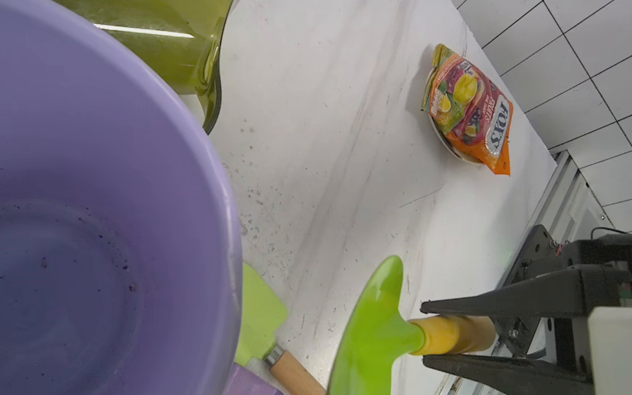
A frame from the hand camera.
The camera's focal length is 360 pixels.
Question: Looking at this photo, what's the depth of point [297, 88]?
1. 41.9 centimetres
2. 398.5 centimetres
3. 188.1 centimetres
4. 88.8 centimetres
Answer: 1.

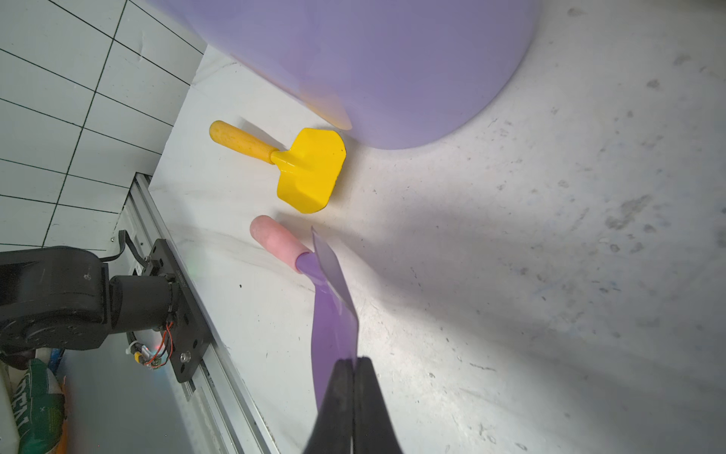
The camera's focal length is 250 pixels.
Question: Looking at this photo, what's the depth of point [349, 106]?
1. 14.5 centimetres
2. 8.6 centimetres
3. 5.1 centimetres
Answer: 1.

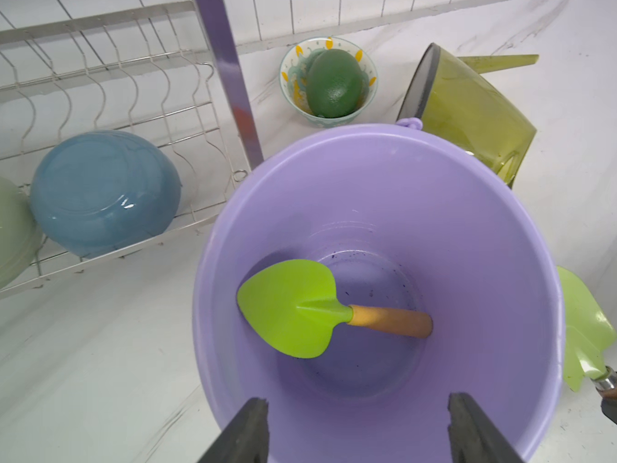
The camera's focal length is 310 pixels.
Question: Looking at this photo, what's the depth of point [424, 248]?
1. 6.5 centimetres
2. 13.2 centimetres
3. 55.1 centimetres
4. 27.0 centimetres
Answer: 4.

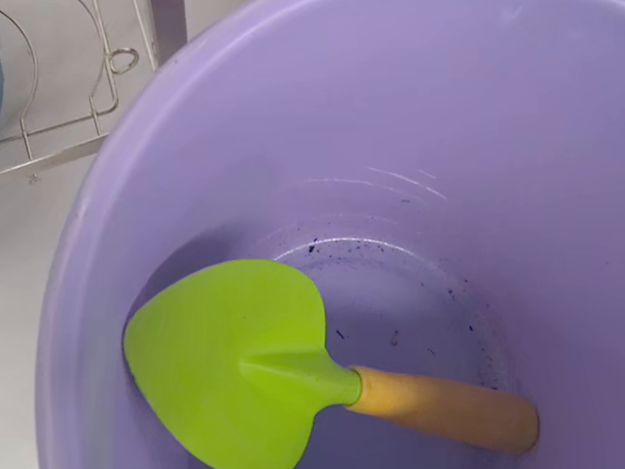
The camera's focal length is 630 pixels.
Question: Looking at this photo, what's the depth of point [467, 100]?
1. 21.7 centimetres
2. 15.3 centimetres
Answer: 1.

